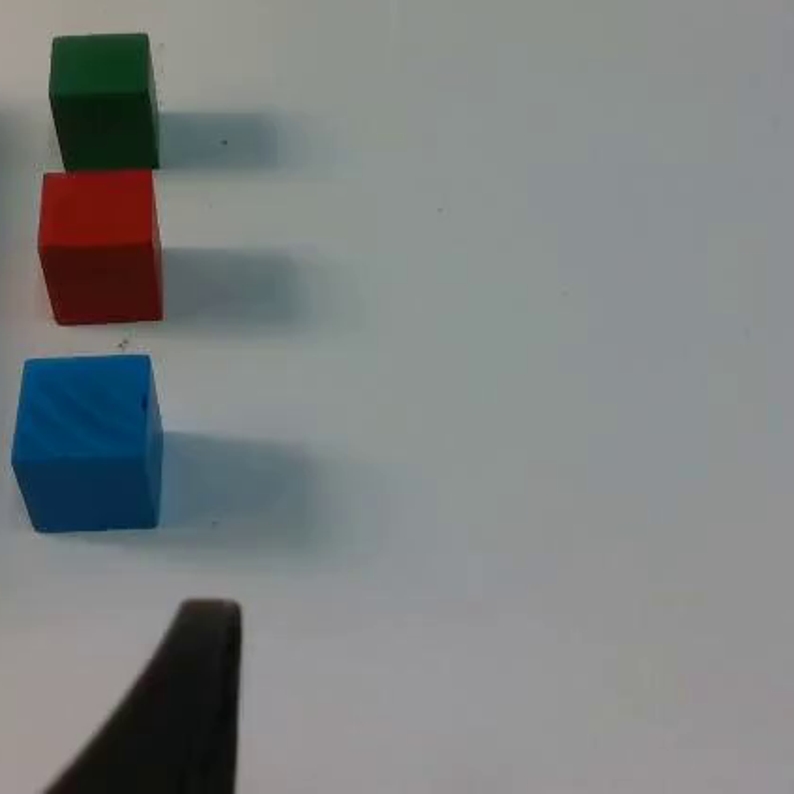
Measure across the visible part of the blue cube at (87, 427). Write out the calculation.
Real size ~ 6.8 cm
Opposite edges: (87, 357), (87, 532)
Size in the image = 532 - 357 = 175 px
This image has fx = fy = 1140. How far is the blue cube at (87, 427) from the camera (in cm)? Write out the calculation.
Distance = focal length * real size / size in the image = 1140 * 6.8 / 175 = 44.3 cm
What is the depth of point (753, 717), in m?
0.398
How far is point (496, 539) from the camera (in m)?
0.447
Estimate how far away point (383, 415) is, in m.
0.489
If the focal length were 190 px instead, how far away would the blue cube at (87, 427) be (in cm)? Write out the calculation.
Distance = focal length * real size / size in the image = 190 * 6.8 / 175 = 7.4 cm
